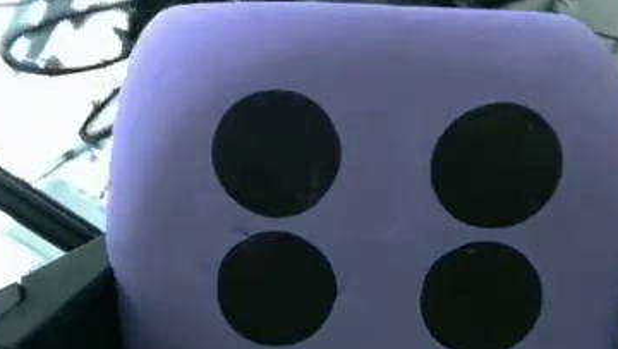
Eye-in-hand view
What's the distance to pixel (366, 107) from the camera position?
The z-distance from the camera to pixel (366, 107) is 73 mm.
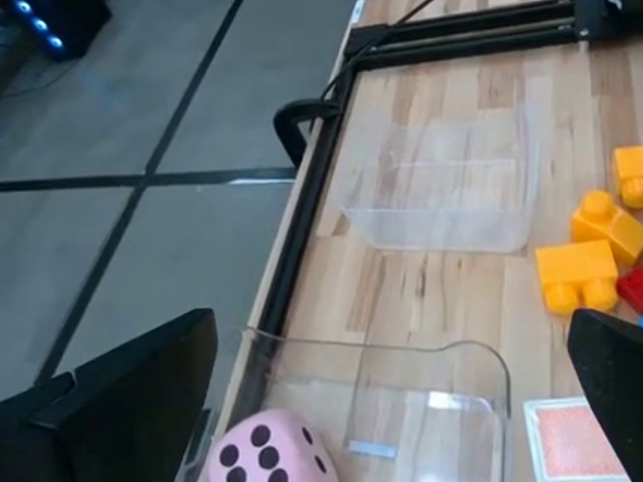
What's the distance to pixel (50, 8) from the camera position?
The z-distance from the camera to pixel (50, 8) is 2999 mm.
